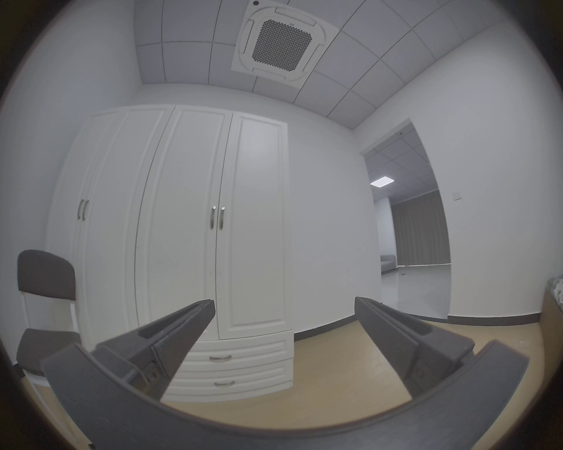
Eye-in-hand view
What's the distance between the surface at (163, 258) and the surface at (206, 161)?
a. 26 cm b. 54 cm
b

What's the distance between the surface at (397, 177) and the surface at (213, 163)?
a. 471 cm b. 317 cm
a

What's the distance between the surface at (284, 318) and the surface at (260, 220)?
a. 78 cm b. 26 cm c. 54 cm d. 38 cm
c

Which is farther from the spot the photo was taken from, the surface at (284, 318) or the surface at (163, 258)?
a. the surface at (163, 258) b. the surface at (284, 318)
b

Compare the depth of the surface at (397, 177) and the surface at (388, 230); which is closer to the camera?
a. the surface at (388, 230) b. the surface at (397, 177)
b

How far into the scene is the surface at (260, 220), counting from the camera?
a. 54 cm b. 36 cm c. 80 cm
c

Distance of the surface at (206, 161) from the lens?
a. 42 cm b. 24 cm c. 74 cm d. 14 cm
c

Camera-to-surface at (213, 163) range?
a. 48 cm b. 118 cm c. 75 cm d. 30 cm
c

